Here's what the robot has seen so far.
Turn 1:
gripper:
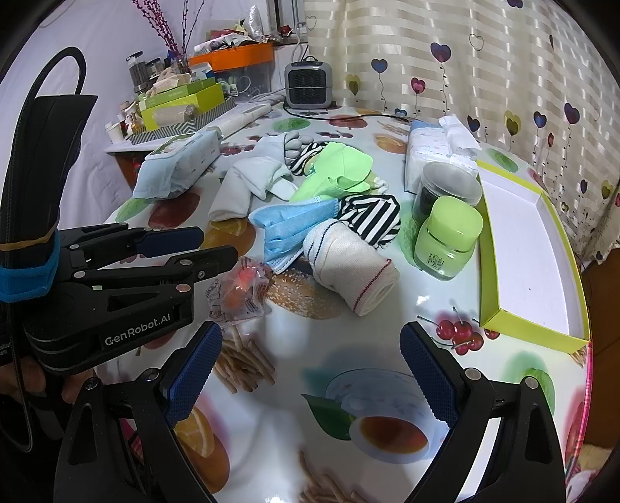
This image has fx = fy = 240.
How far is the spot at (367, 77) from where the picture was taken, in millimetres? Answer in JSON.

{"result_mm": 524}

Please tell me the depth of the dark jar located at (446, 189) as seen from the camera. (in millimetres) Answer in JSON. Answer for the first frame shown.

{"result_mm": 190}

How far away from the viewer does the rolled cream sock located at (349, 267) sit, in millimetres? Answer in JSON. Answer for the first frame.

{"result_mm": 167}

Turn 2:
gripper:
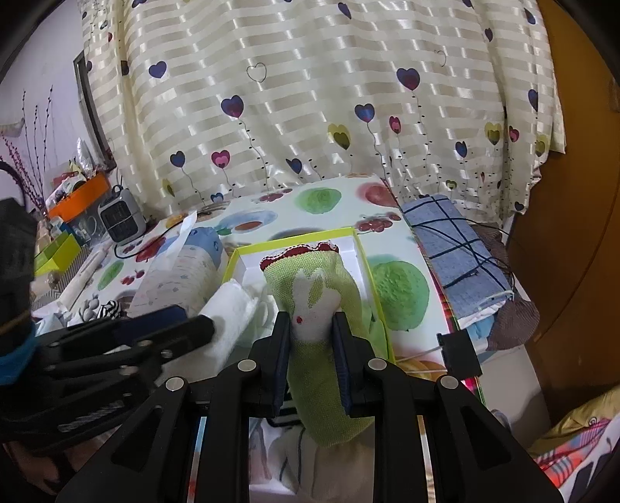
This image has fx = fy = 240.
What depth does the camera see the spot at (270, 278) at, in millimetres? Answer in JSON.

{"result_mm": 119}

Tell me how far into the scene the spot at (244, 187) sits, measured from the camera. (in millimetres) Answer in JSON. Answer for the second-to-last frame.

{"result_mm": 274}

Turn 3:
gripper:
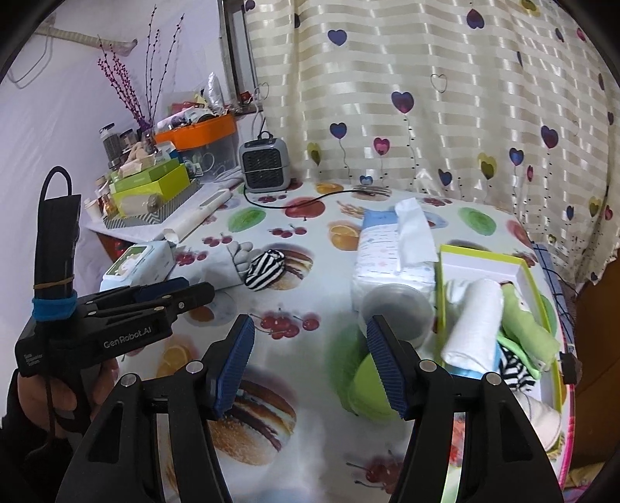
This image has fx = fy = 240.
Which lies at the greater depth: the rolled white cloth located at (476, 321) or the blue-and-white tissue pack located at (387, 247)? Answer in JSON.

{"result": "blue-and-white tissue pack"}

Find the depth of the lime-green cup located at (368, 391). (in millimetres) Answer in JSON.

{"result_mm": 146}

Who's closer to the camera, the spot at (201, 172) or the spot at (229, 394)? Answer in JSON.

{"result": "spot at (229, 394)"}

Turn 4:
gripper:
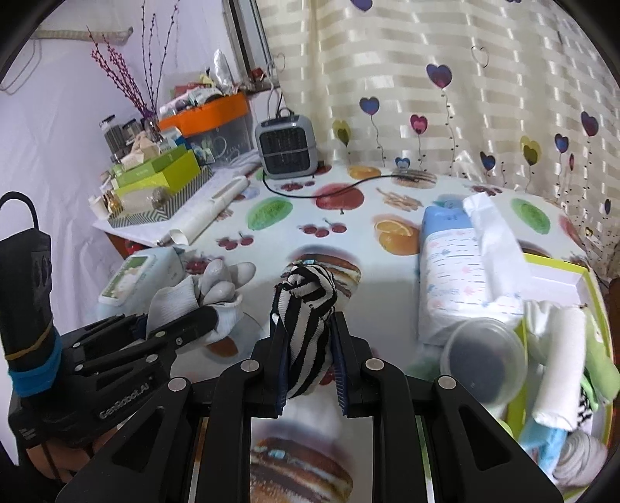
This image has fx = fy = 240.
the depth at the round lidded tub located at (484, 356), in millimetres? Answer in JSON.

{"result_mm": 119}

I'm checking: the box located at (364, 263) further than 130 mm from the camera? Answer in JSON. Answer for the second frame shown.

{"result": true}

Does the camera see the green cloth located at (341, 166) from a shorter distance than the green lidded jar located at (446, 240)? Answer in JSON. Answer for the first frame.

{"result": false}

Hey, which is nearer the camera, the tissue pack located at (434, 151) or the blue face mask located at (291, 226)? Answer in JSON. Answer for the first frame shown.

{"result": "blue face mask"}

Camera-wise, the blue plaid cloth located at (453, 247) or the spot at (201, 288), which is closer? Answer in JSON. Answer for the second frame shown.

{"result": "spot at (201, 288)"}

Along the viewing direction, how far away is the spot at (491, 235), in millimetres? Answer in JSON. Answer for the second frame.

{"result_mm": 525}

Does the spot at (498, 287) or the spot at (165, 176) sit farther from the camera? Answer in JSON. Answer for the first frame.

{"result": "spot at (165, 176)"}

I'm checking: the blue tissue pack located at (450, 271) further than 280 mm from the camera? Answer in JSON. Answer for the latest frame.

{"result": false}

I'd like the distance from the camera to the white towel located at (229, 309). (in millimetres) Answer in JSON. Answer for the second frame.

{"result_mm": 159}

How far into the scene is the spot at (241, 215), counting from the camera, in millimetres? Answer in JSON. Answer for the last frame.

{"result_mm": 417}

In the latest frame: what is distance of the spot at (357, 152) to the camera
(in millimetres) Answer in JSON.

{"result_mm": 552}

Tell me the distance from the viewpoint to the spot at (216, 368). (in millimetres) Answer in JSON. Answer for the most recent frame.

{"result_mm": 212}

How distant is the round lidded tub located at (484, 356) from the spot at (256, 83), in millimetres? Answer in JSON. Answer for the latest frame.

{"result_mm": 823}

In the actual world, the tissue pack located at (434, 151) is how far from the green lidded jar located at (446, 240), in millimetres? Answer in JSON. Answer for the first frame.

{"result_mm": 132}

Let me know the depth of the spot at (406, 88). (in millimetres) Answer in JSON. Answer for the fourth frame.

{"result_mm": 404}

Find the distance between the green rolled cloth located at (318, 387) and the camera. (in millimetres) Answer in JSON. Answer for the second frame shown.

{"result_mm": 106}

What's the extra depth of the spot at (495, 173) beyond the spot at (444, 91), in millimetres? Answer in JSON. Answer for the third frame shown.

{"result_mm": 74}

